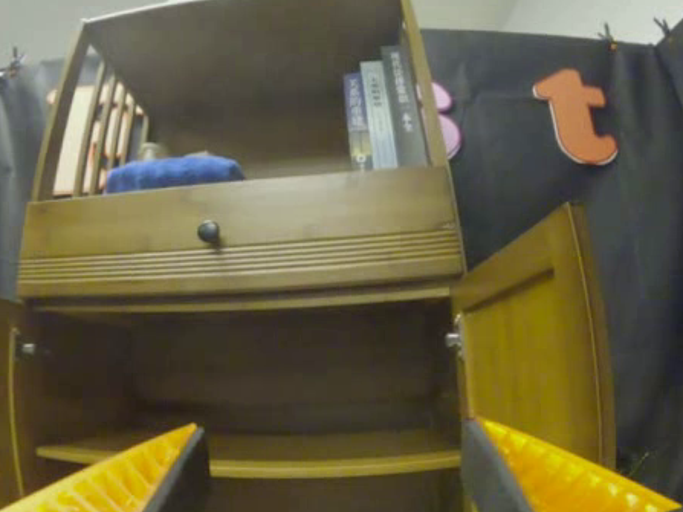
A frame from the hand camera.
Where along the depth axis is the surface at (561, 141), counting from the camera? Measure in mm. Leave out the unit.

1063

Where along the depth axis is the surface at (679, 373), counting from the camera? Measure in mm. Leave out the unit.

879

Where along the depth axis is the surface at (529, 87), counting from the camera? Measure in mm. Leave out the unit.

1112

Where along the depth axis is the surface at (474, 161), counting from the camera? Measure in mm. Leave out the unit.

1063

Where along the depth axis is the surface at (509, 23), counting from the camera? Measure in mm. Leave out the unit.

2685

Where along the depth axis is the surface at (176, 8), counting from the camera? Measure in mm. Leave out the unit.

777

